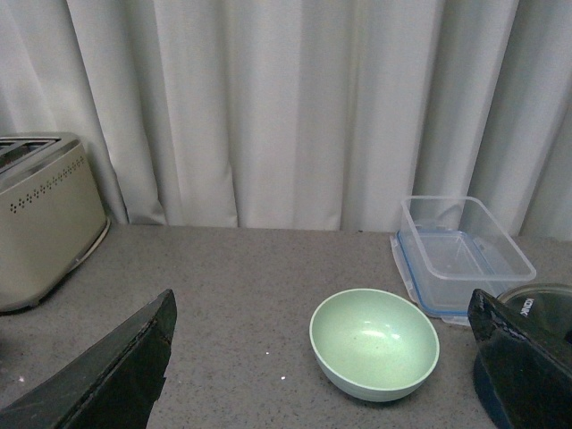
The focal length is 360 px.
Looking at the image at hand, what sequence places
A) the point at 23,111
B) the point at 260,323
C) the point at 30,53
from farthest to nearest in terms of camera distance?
the point at 23,111 → the point at 30,53 → the point at 260,323

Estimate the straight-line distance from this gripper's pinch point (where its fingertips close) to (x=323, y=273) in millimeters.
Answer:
459

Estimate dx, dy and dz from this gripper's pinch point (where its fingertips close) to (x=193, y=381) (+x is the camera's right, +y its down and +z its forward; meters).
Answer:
(-0.111, 0.158, 0.292)

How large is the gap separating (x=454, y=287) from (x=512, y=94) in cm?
32.9

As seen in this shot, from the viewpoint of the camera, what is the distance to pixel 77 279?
0.549 metres

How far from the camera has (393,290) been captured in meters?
0.517

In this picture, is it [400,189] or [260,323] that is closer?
[260,323]

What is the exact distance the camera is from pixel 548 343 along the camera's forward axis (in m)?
0.075

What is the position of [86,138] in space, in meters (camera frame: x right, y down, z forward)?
(-0.346, -0.138, 0.610)

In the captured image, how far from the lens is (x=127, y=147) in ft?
1.945

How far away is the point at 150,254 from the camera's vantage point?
602 mm

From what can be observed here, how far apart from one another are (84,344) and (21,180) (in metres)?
0.232

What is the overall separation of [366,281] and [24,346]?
0.463 meters

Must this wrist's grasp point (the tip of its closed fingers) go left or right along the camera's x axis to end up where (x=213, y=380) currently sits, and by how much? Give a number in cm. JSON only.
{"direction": "left", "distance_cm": 9.0}

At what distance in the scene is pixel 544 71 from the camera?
50.8 centimetres

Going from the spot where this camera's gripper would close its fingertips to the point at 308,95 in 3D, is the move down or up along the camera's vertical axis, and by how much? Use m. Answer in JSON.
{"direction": "up", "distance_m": 0.210}

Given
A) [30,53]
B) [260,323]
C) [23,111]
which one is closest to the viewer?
[260,323]

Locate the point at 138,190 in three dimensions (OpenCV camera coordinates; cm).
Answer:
(-26.8, -5.0, 64.1)

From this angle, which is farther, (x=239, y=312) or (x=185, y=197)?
(x=185, y=197)

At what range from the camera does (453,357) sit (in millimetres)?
418

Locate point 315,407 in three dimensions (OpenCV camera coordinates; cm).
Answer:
(2.9, 19.6, 36.6)

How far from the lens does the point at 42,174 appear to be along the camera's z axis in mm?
502

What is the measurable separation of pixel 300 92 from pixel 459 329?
0.398m

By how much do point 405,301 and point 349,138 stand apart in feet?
0.961

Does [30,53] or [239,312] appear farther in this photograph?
[30,53]

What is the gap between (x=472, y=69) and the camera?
0.518m

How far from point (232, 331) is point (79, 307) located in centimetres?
22.7
